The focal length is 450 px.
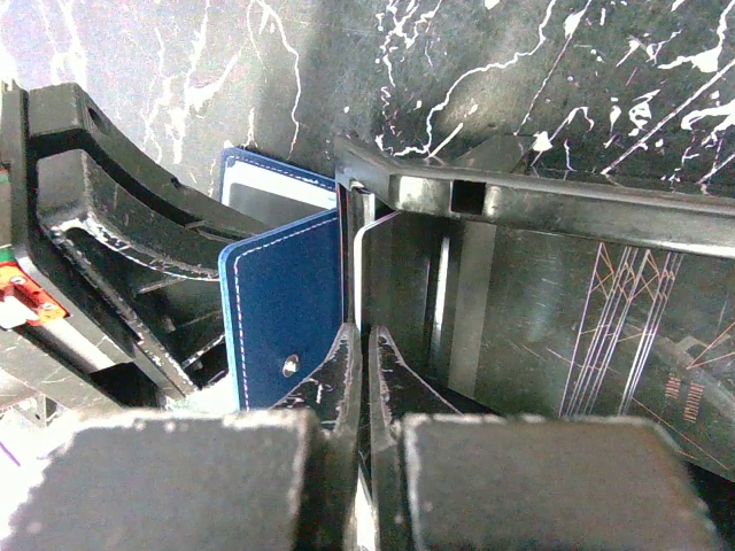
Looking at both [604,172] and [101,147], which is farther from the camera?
[604,172]

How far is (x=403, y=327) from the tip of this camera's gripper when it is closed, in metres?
0.017

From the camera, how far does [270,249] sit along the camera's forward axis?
0.138 meters

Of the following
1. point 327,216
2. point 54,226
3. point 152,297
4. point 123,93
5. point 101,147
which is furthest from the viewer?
point 123,93

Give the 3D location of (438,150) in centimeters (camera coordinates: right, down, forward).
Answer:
(2.5, -4.9, 17.0)

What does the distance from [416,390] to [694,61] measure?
0.420 ft

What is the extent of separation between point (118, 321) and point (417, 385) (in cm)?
8.2

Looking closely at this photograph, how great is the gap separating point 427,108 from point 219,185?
10.9 cm

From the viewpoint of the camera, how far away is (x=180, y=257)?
12.2 cm

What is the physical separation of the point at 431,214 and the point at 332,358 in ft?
0.142

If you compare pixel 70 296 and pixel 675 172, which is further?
pixel 675 172

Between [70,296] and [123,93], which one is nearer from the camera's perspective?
[70,296]

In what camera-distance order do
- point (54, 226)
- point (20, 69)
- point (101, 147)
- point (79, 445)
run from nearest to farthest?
point (79, 445)
point (54, 226)
point (101, 147)
point (20, 69)

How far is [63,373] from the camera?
0.111 metres

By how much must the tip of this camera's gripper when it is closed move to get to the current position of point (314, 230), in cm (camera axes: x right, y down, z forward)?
(-1.8, -3.7, 0.5)

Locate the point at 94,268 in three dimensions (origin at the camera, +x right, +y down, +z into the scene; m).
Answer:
(-0.065, -0.003, 0.104)

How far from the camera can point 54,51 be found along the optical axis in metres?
0.229

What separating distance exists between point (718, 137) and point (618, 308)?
59 mm

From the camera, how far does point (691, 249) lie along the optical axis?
0.257ft

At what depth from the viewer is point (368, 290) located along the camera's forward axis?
0.133 m

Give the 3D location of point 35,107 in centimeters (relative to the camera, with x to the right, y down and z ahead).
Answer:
(-8.5, -4.4, 11.2)

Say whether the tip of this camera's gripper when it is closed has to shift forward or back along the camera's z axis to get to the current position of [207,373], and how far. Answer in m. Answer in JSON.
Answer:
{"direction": "forward", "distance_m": 0.019}

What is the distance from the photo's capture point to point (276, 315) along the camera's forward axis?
0.483ft

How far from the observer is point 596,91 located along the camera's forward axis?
143 millimetres

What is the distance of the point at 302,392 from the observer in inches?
3.56

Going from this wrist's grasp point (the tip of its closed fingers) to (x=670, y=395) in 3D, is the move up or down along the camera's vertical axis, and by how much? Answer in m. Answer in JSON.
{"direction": "down", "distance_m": 0.019}

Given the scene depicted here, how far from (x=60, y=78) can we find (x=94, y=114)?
6.19 inches
